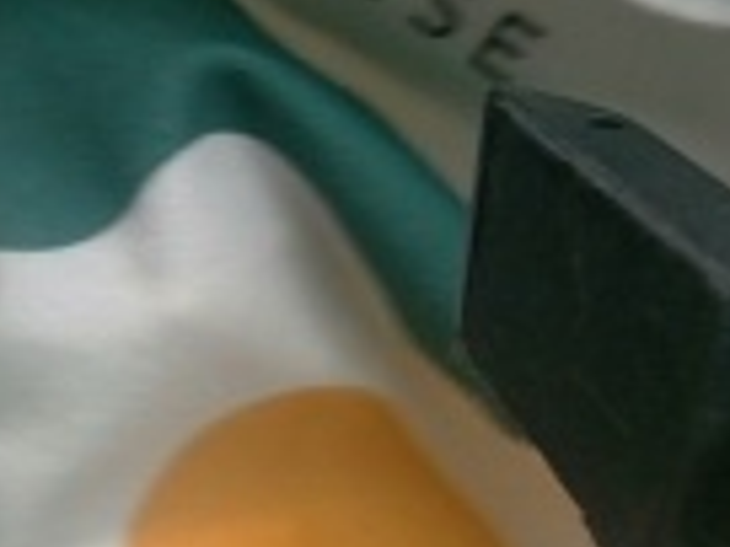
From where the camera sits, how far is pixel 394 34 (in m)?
0.156

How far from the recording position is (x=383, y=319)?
167 millimetres

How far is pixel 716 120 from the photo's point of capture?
130mm

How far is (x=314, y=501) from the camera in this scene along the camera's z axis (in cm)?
16.6

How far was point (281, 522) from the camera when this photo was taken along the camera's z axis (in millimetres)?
164

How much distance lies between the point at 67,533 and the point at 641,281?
9.0 centimetres

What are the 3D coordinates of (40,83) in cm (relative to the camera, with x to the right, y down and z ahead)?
(-4.5, -2.6, 15.5)

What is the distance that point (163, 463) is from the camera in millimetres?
155

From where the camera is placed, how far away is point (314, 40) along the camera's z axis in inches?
6.36

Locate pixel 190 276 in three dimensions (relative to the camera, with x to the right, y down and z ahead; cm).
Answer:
(-2.3, 0.0, 15.1)

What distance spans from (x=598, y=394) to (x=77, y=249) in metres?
0.078

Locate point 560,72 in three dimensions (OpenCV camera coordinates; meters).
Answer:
(0.021, -0.023, 0.137)

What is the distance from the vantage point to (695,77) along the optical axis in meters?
0.128

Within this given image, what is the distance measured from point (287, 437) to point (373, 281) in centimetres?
2.4

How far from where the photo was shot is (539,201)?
100 mm

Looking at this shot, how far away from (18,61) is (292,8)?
39mm
